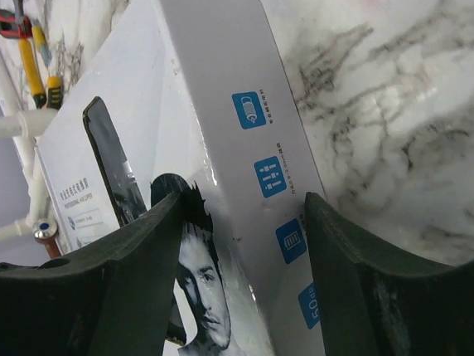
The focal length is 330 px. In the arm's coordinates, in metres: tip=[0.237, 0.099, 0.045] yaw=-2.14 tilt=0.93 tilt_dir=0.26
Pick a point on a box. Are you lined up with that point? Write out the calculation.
Box: pixel (184, 95)
Spot straight below the gripper: (245, 201)
Gap right in the image ~ -0.009 m
Gap up in the image ~ 0.050 m
Image right, in the arm's axes = (cos(yaw), sin(yaw)) = (cos(-2.14), sin(-2.14)) = (-0.539, -0.842)
Image up, in the arm's axes = (-sin(yaw), cos(yaw)) = (0.842, -0.539)
Move = gap right * image right + gap up * image up = -0.009 * (-0.539, -0.842) + 0.050 * (0.842, -0.539) = (0.047, -0.019) m
New position = tip + move = (0.237, 0.099) + (0.047, -0.019) = (0.284, 0.080) m
Length of the move = sqrt(0.047**2 + (-0.019)**2) = 0.051 m
Lined up (within 0.02 m)? 0.051 >= 0.02, so no
